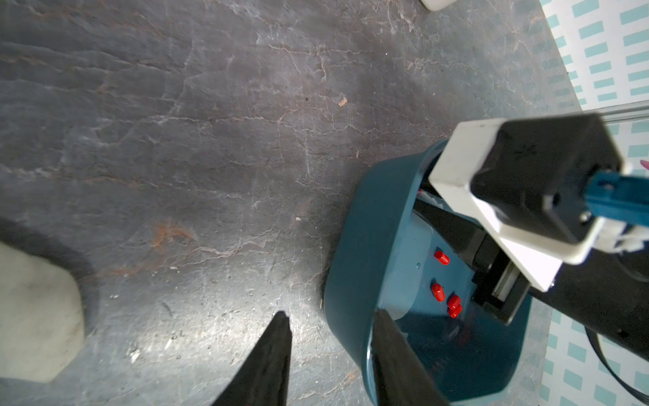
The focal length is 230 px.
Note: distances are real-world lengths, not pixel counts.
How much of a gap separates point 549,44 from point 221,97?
1.928ft

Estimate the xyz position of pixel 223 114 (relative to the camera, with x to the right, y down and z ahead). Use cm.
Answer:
(-5.9, -4.4, 12.9)

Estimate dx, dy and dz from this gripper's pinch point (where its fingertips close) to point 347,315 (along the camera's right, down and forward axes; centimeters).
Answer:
(1.3, 1.6, 4.0)

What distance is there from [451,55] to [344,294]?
259 mm

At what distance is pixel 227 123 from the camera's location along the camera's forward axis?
131mm

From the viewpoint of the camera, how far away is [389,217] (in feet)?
0.440

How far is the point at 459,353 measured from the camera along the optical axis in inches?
10.11

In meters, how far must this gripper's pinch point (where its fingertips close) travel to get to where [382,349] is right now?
0.026

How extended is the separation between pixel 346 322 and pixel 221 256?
0.272ft

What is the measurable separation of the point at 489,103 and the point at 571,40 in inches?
14.38

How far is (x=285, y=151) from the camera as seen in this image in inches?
5.92

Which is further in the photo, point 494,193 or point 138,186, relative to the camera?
point 138,186

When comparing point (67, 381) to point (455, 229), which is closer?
point (67, 381)

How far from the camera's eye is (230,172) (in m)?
0.133

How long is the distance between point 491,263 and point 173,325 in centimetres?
18.2

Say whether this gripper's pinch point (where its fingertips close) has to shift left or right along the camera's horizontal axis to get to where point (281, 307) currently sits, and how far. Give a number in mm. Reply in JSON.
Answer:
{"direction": "left", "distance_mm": 32}

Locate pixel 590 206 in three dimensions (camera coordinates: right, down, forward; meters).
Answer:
(0.083, 0.003, 0.071)

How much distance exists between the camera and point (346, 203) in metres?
0.181

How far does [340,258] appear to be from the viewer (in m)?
0.160

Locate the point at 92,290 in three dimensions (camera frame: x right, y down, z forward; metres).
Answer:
(-0.108, 0.040, 0.104)

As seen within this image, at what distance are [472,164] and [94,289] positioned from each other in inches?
6.79

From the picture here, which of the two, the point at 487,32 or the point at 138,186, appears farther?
the point at 487,32

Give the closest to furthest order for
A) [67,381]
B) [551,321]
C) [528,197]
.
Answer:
1. [528,197]
2. [67,381]
3. [551,321]

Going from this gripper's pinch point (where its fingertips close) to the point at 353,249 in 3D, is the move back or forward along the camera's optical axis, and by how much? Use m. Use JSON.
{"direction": "forward", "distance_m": 0.056}

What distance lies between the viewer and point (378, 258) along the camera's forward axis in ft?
0.422

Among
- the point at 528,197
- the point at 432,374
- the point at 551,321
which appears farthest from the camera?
the point at 551,321

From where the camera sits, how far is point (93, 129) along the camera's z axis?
0.332ft
